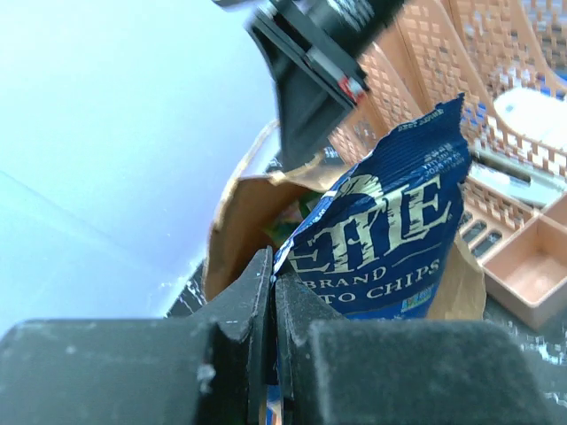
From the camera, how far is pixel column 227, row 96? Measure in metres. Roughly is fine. 0.74 m
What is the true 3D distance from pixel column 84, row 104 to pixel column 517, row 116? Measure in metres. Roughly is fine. 0.67 m
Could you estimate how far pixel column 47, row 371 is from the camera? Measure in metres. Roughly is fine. 0.03 m
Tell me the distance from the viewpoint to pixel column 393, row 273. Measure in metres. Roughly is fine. 0.16 m
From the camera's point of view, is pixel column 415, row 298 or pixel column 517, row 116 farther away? pixel column 517, row 116
